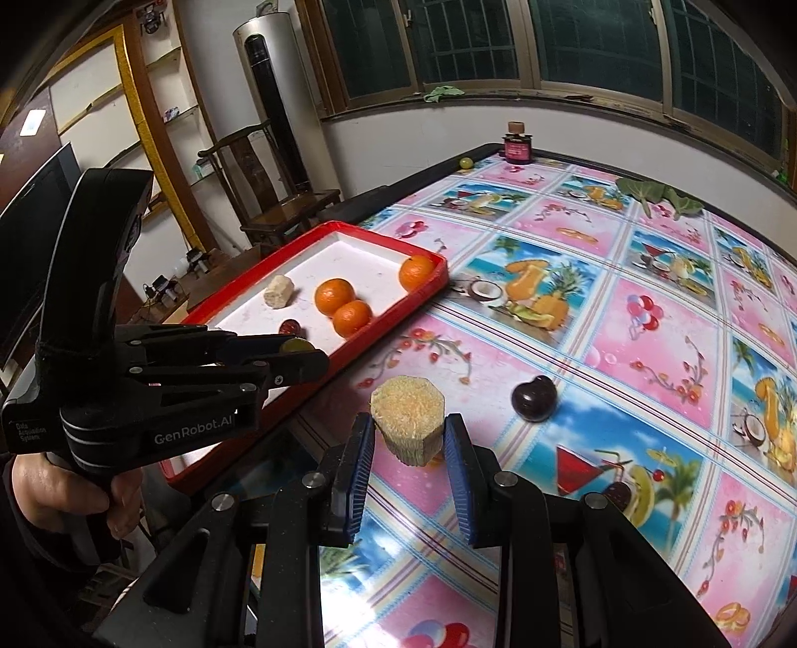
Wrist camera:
Input: How wide must the gripper open to fit around the pale sugarcane chunk?
A) 0.7 inches B) 2.6 inches C) 1.7 inches D) 1.1 inches
Output: D) 1.1 inches
Input: Of the dark plum and the pale sugarcane chunk, which lies nearer to the camera?
A) the dark plum B) the pale sugarcane chunk
Output: B) the pale sugarcane chunk
Input: Estimate how far the dark plum seen at column 535, row 399 lies from the pale sugarcane chunk seen at column 407, row 418 in the physical scene.
A) 3.7 inches B) 1.8 inches
Output: A) 3.7 inches
